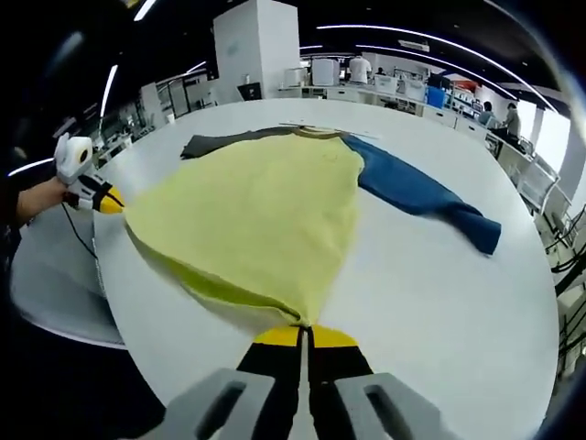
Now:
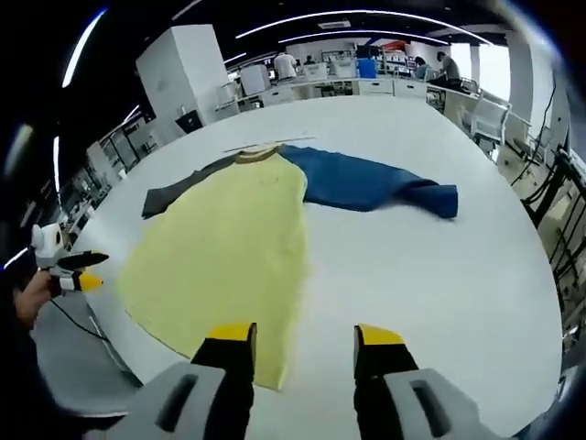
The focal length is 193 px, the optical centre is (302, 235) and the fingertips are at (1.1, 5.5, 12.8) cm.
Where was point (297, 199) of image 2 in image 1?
[351, 180]
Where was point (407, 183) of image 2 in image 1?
[456, 204]
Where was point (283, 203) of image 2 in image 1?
[336, 181]
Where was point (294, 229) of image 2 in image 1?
[343, 206]
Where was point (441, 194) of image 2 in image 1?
[484, 226]
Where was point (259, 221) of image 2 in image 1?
[306, 189]
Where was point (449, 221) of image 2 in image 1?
[484, 256]
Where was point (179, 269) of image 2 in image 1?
[202, 211]
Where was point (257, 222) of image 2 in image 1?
[303, 189]
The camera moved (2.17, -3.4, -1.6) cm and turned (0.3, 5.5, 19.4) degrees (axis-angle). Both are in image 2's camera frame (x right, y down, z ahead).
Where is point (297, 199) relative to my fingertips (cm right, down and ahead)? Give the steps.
Match in image 1: (351, 180)
Lens distortion: too large to triangulate
Depth ≈ 26.0 cm
Right of the camera = (x − centre x) × depth ÷ focal length = (297 − 302) × 26.0 ÷ 193 = -0.7 cm
Down from the camera = (y − centre y) × depth ÷ focal length = (199 − 235) × 26.0 ÷ 193 = -4.8 cm
From the fingertips = (right, down, depth) − fingertips = (-0.7, -4.8, 26.0) − (1.1, 5.5, 12.8) = (-1.8, -10.3, 13.2) cm
Between the fingers? no
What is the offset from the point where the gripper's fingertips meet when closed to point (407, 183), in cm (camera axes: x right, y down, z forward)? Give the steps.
Match in image 1: (456, 204)
Lens distortion: too large to triangulate
Depth ≈ 22.6 cm
Right of the camera ≈ 14.2 cm
Down from the camera ≈ -7.0 cm
From the fingertips = (right, down, depth) − fingertips = (14.2, -7.0, 22.6) − (1.1, 5.5, 12.8) = (13.1, -12.5, 9.8) cm
Between the fingers? no
